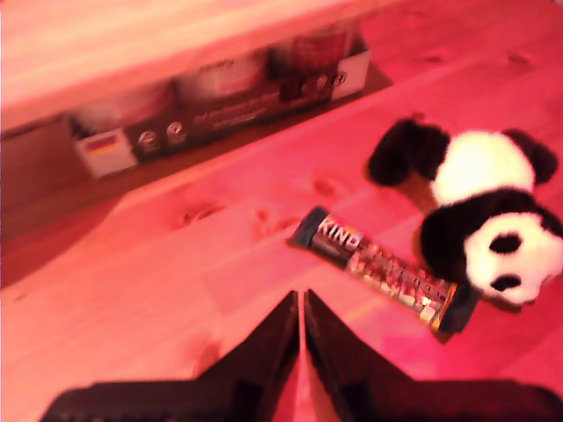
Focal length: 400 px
the snack bar @ column 383, row 270 depth estimate ... 0.34 m
pixel column 427, row 352 distance to camera ... 0.31 m
camera range to pixel column 160, row 118 ... 0.38 m
depth at pixel column 302, row 108 ... 0.45 m
range to pixel column 363, row 228 ... 0.37 m
pixel column 513, row 260–pixel column 47, row 18 distance ... 0.40 m
pixel column 513, row 260 depth ... 0.30 m
